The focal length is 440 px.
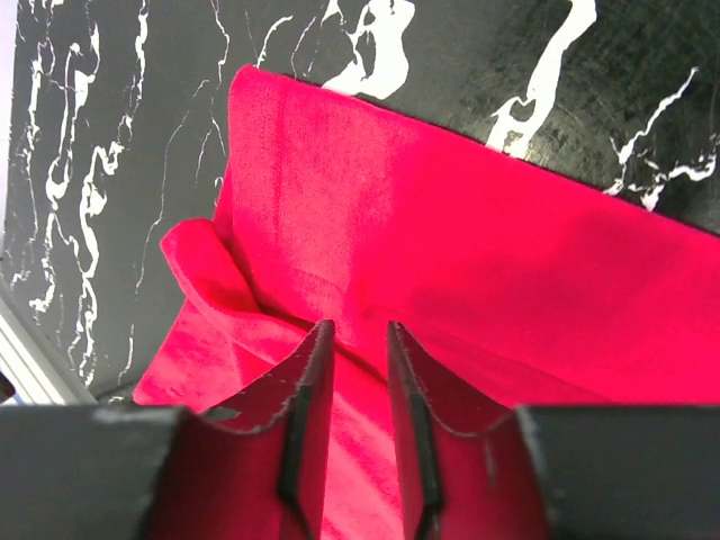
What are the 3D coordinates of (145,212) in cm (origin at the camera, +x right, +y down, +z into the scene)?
(-11.6, -3.3, 23.2)

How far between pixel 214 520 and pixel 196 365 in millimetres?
194

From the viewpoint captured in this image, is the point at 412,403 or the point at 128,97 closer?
the point at 412,403

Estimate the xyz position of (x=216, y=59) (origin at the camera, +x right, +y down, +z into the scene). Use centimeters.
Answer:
(-6.2, -9.1, 18.4)

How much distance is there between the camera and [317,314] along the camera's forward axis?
0.173 m

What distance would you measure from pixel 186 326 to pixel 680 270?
205 mm

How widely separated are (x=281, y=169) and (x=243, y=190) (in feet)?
0.072

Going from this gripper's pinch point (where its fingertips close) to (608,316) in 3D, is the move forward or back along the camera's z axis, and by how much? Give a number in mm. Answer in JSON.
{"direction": "back", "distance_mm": 27}

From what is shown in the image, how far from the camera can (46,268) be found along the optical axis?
0.307 metres

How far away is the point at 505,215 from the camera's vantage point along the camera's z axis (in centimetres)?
13.2

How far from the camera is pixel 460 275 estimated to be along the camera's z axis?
14.2cm

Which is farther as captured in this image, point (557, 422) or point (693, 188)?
point (693, 188)

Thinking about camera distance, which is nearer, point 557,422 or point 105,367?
point 557,422

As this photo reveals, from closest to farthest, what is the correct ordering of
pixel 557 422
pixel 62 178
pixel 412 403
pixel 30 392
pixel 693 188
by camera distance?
1. pixel 557 422
2. pixel 412 403
3. pixel 693 188
4. pixel 62 178
5. pixel 30 392

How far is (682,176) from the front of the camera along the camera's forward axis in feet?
0.362

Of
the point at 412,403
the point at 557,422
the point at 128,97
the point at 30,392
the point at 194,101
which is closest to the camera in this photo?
the point at 557,422

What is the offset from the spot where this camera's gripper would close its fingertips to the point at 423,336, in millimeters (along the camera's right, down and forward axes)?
(22, 2, 6)

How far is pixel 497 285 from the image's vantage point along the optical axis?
13.6 centimetres

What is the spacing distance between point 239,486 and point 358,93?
0.134 metres

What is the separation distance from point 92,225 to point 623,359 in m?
0.280

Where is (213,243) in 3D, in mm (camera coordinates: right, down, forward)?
(-63, -13, 182)

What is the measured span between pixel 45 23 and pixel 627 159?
0.300 metres

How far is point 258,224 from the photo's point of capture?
0.177 metres

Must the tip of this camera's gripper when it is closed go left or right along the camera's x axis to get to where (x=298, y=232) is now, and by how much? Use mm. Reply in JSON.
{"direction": "left", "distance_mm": 23}

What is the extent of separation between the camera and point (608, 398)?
12.8 cm

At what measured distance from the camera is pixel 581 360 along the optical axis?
0.423ft

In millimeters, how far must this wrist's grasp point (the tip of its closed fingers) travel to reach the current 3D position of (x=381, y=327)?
15
